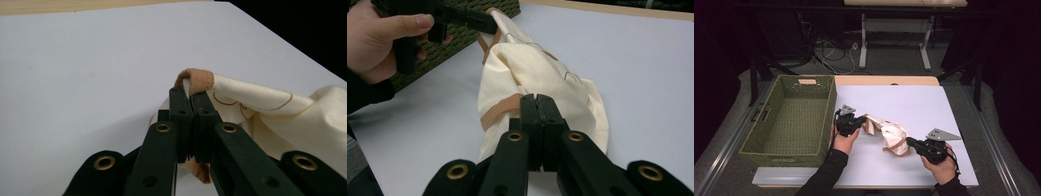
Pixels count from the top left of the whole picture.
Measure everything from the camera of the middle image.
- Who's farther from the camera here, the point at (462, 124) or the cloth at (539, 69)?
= point at (462, 124)
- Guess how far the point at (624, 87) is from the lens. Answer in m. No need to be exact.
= 0.24
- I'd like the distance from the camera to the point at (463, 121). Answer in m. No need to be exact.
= 0.25
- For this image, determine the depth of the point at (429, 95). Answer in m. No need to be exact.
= 0.30
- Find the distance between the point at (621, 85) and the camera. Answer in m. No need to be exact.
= 0.25
